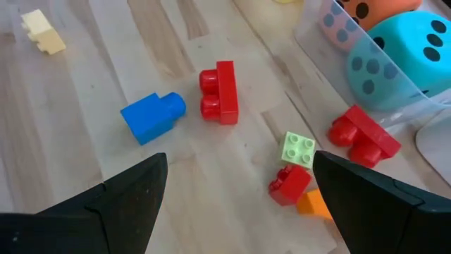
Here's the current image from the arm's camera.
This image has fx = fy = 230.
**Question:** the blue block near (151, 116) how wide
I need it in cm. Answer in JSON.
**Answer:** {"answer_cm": 4.0}

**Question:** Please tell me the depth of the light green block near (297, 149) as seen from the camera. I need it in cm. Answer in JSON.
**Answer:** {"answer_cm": 23.3}

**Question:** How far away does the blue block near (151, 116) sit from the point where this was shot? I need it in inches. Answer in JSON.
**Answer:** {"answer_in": 8.5}

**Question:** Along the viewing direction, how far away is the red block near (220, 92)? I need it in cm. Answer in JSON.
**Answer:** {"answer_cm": 23.5}

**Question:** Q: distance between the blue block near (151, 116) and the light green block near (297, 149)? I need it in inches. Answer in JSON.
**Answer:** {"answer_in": 5.8}

